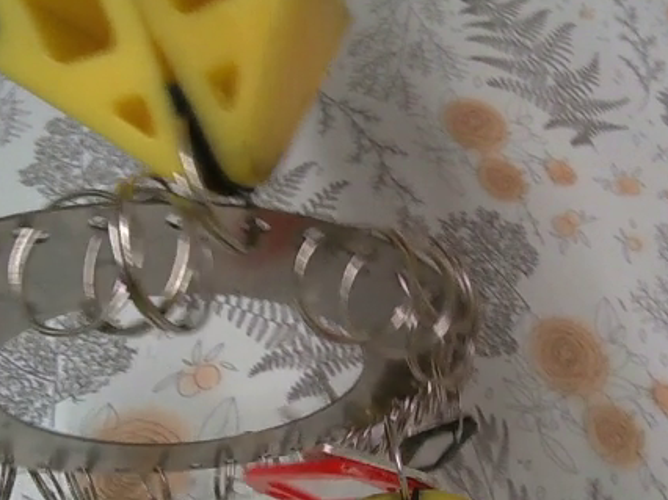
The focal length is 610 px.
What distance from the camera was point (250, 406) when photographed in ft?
0.816

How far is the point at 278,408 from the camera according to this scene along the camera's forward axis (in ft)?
0.818

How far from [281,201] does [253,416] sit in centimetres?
10.8

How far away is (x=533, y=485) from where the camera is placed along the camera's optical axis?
0.245m

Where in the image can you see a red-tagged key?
(311, 478)

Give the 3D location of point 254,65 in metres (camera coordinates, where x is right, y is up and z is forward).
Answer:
(-0.011, 0.025, 0.088)

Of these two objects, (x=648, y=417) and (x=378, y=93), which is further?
(x=378, y=93)

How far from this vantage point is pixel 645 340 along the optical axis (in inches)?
11.49

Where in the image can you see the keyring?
(254, 253)

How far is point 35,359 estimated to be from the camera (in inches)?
9.76

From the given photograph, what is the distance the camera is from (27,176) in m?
0.293

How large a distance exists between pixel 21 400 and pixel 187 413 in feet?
0.198

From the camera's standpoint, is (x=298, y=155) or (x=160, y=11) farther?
(x=298, y=155)

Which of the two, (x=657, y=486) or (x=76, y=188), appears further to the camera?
(x=76, y=188)

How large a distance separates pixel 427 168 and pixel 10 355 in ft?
0.695

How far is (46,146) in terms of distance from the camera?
30.3 cm

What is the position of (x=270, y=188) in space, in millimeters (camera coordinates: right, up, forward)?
(-30, 29, 309)

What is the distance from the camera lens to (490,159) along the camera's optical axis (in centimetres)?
34.3

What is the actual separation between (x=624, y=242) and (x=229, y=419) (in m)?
0.229
